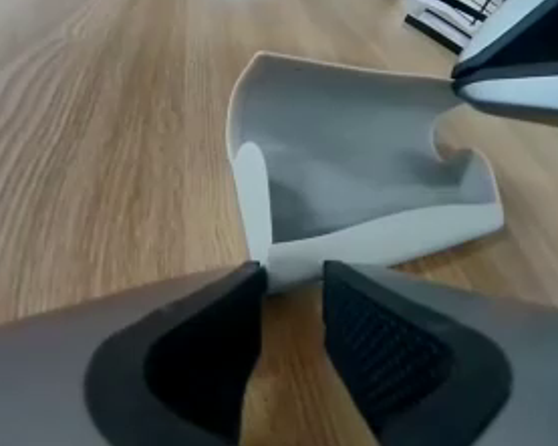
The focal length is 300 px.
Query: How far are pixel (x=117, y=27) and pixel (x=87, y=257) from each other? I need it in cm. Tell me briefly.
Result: The estimated distance from pixel (x=87, y=257) to pixel (x=117, y=27) is 17.1 cm.
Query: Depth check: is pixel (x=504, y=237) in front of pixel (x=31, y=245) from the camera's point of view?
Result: No.
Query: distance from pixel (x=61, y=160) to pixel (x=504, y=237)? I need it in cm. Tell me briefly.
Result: The estimated distance from pixel (x=504, y=237) to pixel (x=61, y=160) is 27.3 cm.
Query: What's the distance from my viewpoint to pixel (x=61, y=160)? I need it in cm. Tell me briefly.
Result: From the lens, pixel (x=61, y=160) is about 12.2 cm away.
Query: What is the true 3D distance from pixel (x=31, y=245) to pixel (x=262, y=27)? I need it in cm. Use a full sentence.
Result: The segment joining pixel (x=31, y=245) and pixel (x=262, y=27) has a length of 25.2 cm.
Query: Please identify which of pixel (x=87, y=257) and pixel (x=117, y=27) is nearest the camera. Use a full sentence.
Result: In this photo, of pixel (x=87, y=257) and pixel (x=117, y=27), the one closer to the camera is pixel (x=87, y=257).
